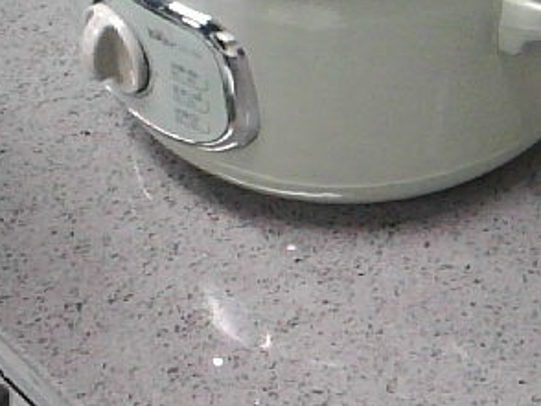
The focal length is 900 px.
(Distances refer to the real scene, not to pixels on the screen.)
Prompt: Kindly provide the distance between point column 76, row 204 and point column 429, row 364. Answer in a sentence.
Response: Between point column 76, row 204 and point column 429, row 364, the distance is 18.0 cm.

Prompt: What's the z-distance of point column 413, row 15 from the camera? Answer in a sentence.
Response: Along the camera's viewing axis, point column 413, row 15 is 31.1 cm out.

Prompt: Is a pot in the frame?
Response: yes

